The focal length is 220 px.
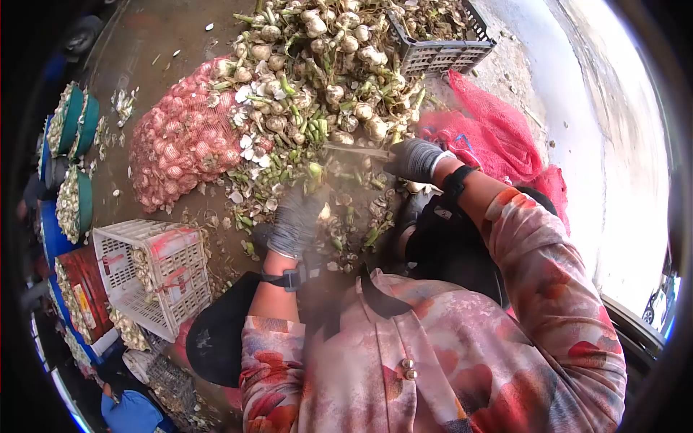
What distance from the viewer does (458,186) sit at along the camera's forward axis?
1.009 ft

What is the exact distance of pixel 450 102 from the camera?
0.591 m

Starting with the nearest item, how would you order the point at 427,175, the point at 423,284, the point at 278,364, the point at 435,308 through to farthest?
the point at 435,308
the point at 278,364
the point at 423,284
the point at 427,175

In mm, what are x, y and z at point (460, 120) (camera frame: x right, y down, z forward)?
(325, -291, 536)

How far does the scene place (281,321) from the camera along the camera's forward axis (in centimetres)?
29.4

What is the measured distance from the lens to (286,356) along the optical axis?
0.274 meters

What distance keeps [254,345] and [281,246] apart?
0.158 meters

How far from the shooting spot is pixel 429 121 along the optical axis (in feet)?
1.894

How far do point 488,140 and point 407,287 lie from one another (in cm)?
57.7

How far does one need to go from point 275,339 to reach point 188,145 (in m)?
0.550

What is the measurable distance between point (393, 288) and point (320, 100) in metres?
0.510

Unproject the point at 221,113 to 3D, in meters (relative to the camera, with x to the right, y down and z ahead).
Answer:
(-0.357, -0.301, 0.496)

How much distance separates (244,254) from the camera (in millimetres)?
693

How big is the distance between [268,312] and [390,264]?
0.441m

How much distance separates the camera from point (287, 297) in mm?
319

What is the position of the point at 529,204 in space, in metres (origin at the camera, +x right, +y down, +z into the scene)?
(0.243, -0.022, 0.224)

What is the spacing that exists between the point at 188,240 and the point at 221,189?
0.211 metres

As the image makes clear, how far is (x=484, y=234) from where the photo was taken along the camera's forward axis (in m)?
0.280

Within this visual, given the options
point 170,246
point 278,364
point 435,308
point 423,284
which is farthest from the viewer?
point 170,246

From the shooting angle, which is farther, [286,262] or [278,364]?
[286,262]

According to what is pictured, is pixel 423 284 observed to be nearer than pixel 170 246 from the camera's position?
Yes

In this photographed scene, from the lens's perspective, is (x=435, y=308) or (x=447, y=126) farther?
(x=447, y=126)

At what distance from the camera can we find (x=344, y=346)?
0.706 ft
